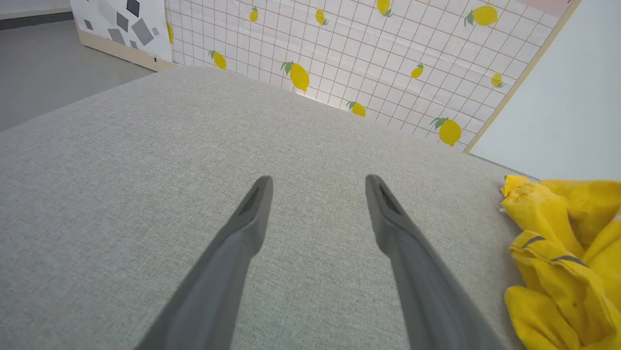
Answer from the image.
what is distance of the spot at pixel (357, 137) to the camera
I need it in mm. 325 mm.
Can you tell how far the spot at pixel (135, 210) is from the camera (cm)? 17.3 cm.
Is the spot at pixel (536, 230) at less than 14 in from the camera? Yes.
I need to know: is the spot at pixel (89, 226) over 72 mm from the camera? Yes.
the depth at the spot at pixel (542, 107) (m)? 0.871 m.
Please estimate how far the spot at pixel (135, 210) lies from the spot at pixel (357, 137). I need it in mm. 259 mm.
